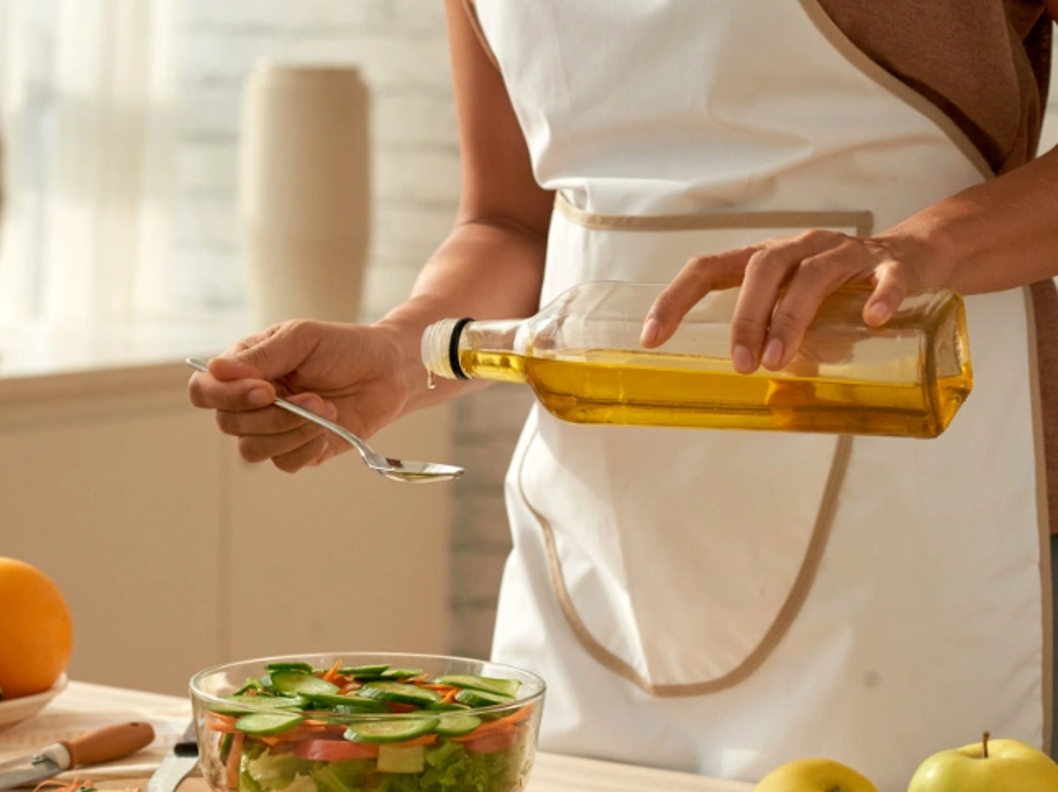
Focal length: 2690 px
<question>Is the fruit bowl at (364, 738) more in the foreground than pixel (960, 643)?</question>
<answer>Yes</answer>
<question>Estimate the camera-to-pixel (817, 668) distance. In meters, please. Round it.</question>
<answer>1.7 m</answer>
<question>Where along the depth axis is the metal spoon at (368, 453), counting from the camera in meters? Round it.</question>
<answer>1.6 m</answer>
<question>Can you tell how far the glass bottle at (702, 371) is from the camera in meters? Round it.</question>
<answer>1.4 m</answer>
